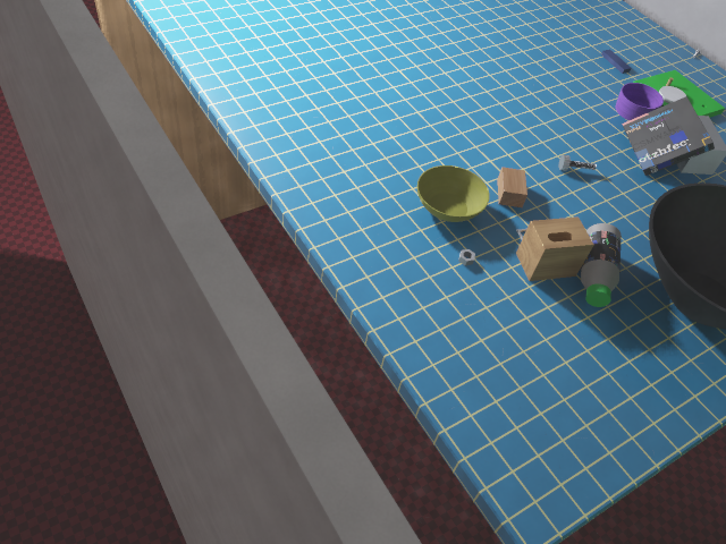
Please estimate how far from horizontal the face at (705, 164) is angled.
90°

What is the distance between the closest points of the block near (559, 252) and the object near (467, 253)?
6cm

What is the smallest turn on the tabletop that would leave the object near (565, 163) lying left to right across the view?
4°

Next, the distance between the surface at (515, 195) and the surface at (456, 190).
8cm

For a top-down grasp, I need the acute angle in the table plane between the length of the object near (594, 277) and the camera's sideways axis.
73°

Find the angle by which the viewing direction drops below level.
50°

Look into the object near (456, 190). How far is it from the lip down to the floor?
3cm

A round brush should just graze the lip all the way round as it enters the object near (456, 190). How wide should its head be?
10cm

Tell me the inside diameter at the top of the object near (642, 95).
7cm

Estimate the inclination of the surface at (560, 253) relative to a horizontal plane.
88°

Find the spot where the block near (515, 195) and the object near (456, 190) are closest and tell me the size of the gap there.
3cm

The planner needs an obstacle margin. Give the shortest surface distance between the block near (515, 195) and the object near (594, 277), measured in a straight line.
10cm

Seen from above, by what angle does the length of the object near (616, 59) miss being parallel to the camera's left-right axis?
65°

